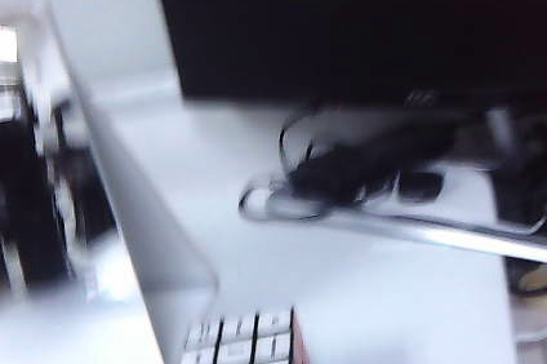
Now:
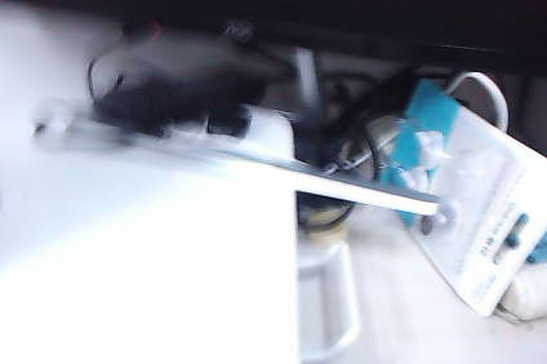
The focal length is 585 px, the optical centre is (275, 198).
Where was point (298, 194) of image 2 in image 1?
[507, 259]
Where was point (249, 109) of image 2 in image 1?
[440, 163]
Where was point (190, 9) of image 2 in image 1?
[372, 81]
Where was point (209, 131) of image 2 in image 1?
[402, 194]
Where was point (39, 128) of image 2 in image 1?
[242, 202]
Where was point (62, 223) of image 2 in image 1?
[273, 307]
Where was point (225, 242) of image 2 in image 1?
[432, 323]
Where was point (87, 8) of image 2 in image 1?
[275, 91]
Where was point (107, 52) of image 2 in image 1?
[296, 121]
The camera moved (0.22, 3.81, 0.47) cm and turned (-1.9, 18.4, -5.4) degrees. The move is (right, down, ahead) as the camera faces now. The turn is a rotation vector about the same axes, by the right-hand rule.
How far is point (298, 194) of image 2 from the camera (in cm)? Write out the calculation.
Match in image 1: (507, 259)
Lens distortion: small
Corrected for the turn = (507, 259) rotated by (1.9, -18.4, 5.4) degrees = (303, 247)
Shift in y = 247 - 194 = 53 px
Pixels from centre = 247 - 198 = 49 px
Depth = (focal length * move down - pixels from centre * move ahead) / shift = (585 * 3.81 - 49 * 0.47) / 53 = (2228.85 - 23.03) / 53 = 2205.82 / 53 = 41.6 cm
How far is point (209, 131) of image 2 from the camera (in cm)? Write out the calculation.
Match in image 1: (402, 194)
Lens distortion: small
Corrected for the turn = (402, 194) rotated by (1.9, -18.4, 5.4) degrees = (213, 178)
Shift in y = 178 - 131 = 47 px
Pixels from centre = 178 - 198 = -20 px
Depth = (focal length * move down - pixels from centre * move ahead) / shift = (585 * 3.81 - (-20) * 0.47) / 47 = (2228.85 - (-9.4)) / 47 = 2238.25 / 47 = 47.6 cm
